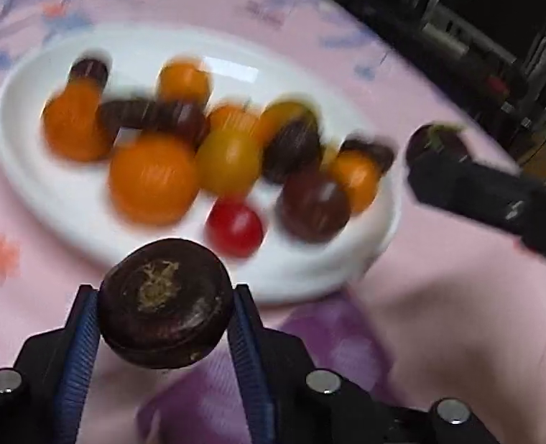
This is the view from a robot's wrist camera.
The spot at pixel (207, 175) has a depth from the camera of 23.2 centimeters.
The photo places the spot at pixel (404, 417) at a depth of 8.2 centimeters.
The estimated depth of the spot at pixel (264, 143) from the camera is 26.4 centimeters.
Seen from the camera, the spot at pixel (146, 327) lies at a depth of 10.0 centimeters.
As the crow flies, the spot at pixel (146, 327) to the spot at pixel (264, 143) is 18.0 centimeters.
